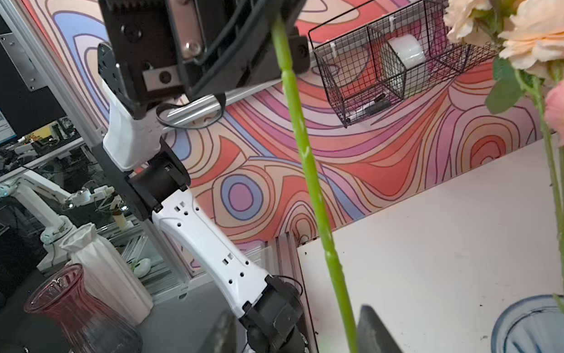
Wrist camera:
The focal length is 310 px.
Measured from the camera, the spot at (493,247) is 0.541 m away.
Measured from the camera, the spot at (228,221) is 0.784 m away.
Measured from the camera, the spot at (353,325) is 0.139 m away.
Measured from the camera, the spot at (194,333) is 0.661 m away.
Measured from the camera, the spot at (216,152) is 0.705 m away.
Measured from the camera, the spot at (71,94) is 0.610 m away.
